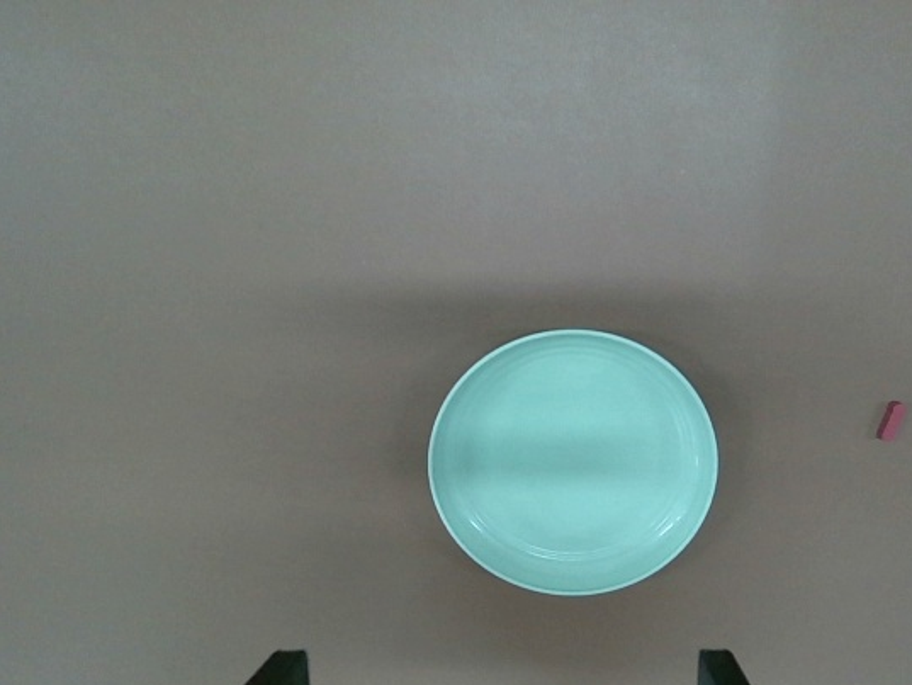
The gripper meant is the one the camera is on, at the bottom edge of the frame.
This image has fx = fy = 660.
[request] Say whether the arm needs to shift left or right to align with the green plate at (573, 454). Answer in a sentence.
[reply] Relative to my fingers, the green plate at (573, 454) is on my right.
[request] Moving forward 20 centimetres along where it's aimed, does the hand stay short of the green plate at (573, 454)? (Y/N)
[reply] Y
